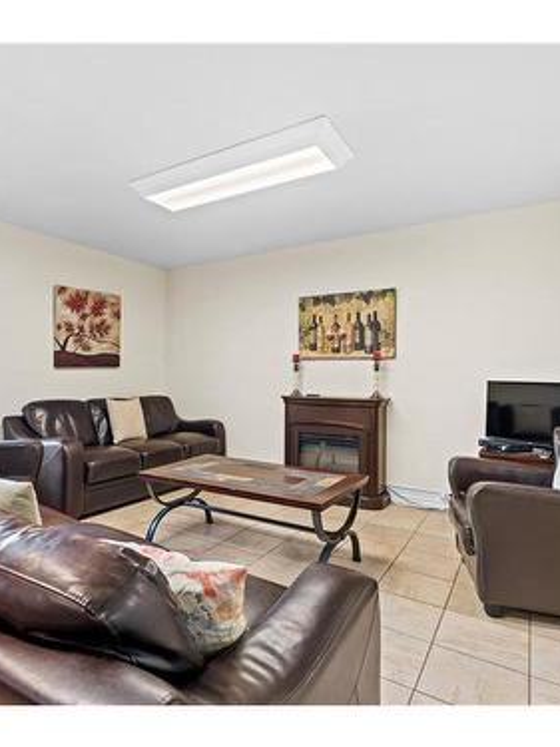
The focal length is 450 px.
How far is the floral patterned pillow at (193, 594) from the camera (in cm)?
91.8
